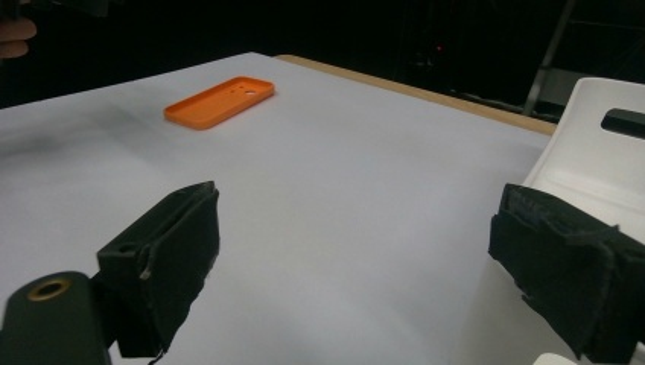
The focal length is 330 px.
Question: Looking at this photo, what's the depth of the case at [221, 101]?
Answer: roughly 46.2 cm

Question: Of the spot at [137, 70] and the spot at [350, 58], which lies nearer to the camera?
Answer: the spot at [137, 70]

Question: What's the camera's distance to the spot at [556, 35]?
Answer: roughly 138.1 cm

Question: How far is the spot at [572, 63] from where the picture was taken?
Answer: roughly 146.4 cm

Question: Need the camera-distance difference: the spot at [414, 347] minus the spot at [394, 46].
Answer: roughly -134.3 cm

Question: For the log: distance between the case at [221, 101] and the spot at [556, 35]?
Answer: roughly 153.8 cm

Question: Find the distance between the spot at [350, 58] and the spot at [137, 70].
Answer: roughly 103.9 cm

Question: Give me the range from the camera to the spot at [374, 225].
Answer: roughly 26.3 cm

